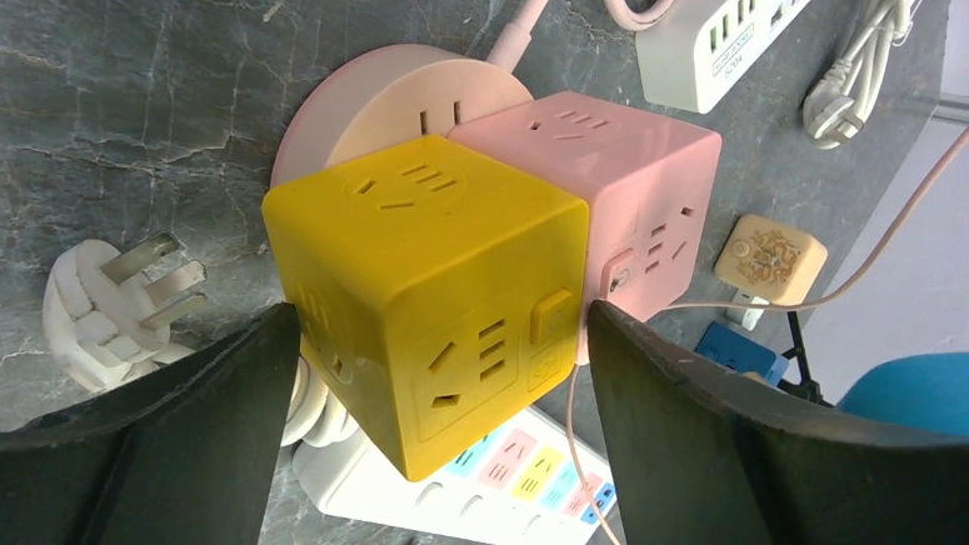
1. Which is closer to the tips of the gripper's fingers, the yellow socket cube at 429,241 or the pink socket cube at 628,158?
The yellow socket cube.
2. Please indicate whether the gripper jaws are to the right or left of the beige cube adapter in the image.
Left.
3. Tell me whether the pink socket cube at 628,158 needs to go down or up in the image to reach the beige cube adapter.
Down.
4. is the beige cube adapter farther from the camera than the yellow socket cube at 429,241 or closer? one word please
Farther.
